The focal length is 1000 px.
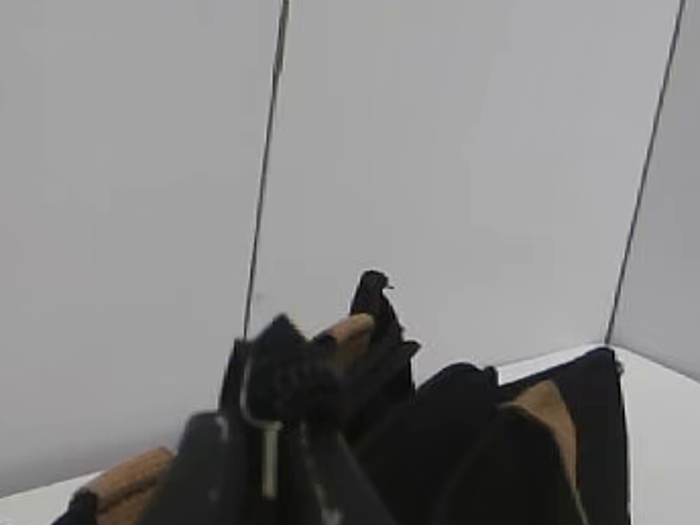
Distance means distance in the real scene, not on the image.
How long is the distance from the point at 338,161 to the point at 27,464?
0.887 ft

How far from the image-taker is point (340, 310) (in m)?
0.70

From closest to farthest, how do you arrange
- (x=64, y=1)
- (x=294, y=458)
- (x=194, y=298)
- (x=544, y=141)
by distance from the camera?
(x=294, y=458)
(x=64, y=1)
(x=194, y=298)
(x=544, y=141)

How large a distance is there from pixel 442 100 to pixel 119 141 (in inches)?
9.77

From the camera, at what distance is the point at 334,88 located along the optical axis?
0.63 metres

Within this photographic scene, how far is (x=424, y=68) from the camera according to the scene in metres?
0.67

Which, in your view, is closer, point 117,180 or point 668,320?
point 117,180

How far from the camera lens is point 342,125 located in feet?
2.12

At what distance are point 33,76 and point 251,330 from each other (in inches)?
9.18

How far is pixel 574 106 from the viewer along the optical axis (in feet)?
2.60

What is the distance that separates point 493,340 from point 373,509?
2.435ft

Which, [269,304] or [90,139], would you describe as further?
[269,304]

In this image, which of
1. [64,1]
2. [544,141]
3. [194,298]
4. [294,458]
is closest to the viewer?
[294,458]

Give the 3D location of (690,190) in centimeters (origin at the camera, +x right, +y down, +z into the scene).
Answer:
(28.0, -6.1, 86.9)

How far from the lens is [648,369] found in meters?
0.85

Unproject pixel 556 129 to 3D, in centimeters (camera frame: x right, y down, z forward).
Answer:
(15.7, -10.3, 78.8)

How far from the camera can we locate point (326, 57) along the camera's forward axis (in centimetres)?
61.7

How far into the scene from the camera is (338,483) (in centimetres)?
9.9

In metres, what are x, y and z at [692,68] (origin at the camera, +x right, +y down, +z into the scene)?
(0.277, -0.159, 0.851)

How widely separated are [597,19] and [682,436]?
1.014ft

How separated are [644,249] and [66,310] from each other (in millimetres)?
544

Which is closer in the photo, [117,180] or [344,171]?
[117,180]

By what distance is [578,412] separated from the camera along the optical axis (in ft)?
1.10
